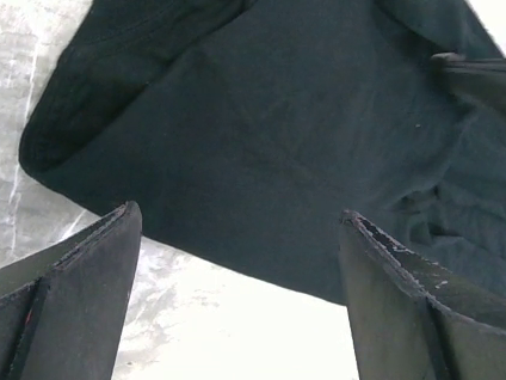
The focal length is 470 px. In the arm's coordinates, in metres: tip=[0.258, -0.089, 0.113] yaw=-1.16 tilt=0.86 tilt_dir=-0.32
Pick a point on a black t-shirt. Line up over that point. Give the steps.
Black t-shirt: pixel (247, 89)
Going straight down, the gripper lands at: (128, 156)
Gap right in the picture ≈ 0.068 m
Gap up in the picture ≈ 0.027 m
Picture right, in the arm's axes = (cos(yaw), sin(yaw)) = (cos(-1.16), sin(-1.16)) = (0.399, -0.917)
Picture up, in the arm's axes = (-sin(yaw), cos(yaw)) = (0.917, 0.399)
Move = gap right · picture right + gap up · picture up = 0.068 · (0.399, -0.917) + 0.027 · (0.917, 0.399) = (0.052, -0.052) m
Target = tip + move = (0.258, -0.089) + (0.052, -0.052) = (0.310, -0.141) m
Length of the move = √(0.052² + (-0.052)²) = 0.074 m
Lined up before the move (within 0.02 m)? 0.074 ≥ 0.02, so no
